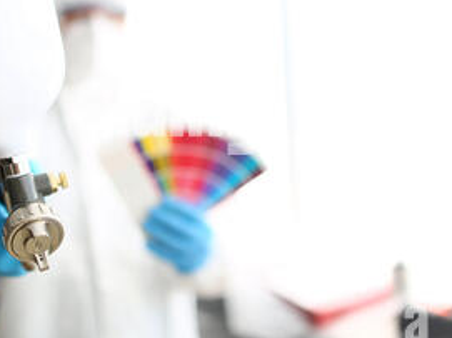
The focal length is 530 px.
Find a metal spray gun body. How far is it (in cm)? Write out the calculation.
Position in the image: (29, 210)
Endpoints: (15, 157), (42, 270)
Size in the image = √((42 - 15)² + (270 - 157)²) = 116 px
Real size ≈ 9.2 cm
Depth = focal length · real size / size in the image = 530 · 9.2 / 116 = 42.0 cm
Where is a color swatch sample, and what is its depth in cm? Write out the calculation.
Position in the image: (195, 165)
Endpoints: (135, 149), (257, 175)
Size in the image = √((257 - 135)² + (175 - 149)²) = 125 px
Real size ≈ 19.4 cm
Depth = focal length · real size / size in the image = 530 · 19.4 / 125 = 82.3 cm
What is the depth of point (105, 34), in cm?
109.4
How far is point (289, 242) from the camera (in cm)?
115.8
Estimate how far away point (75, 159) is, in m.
1.042
